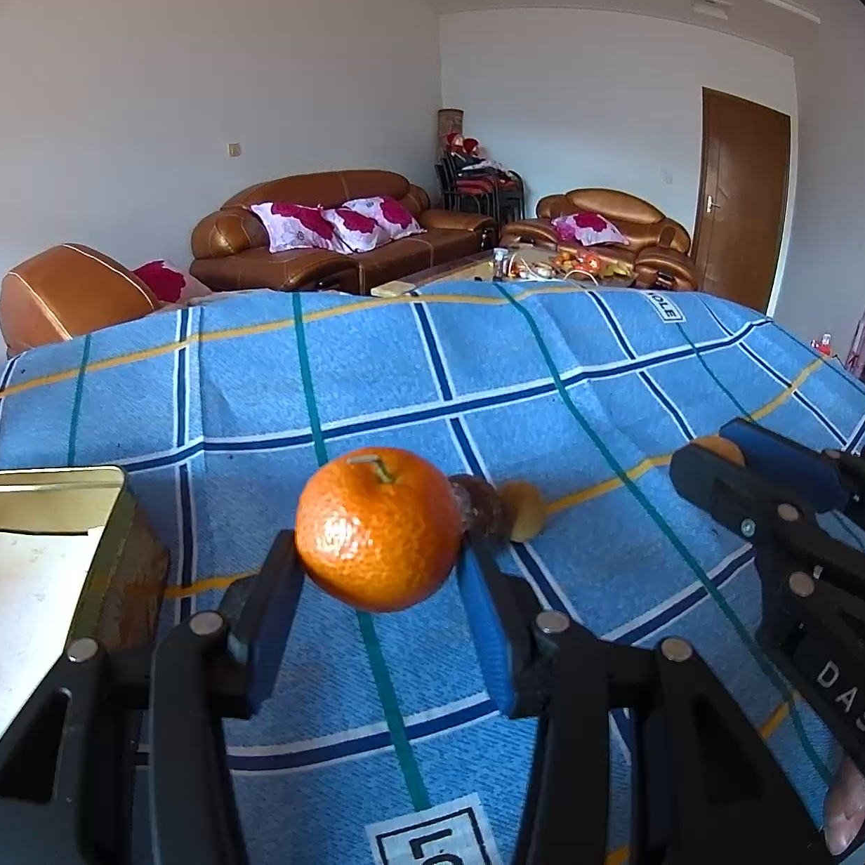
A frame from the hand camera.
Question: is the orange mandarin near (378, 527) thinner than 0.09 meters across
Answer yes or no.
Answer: Yes.

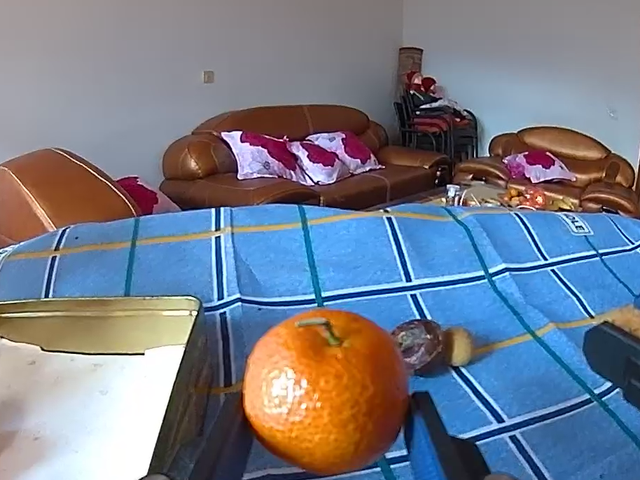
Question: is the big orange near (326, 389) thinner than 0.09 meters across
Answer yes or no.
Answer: Yes.

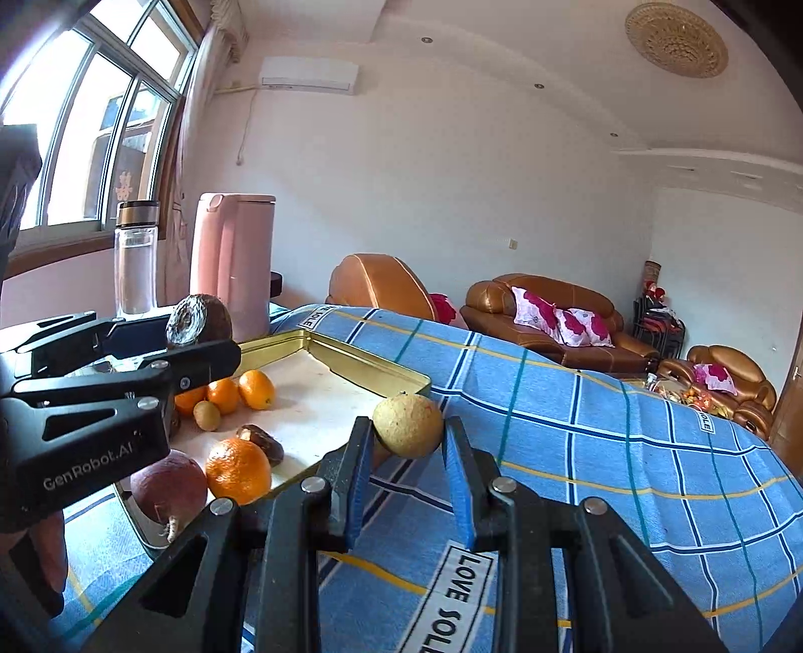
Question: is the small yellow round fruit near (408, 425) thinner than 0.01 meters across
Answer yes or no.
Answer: No.

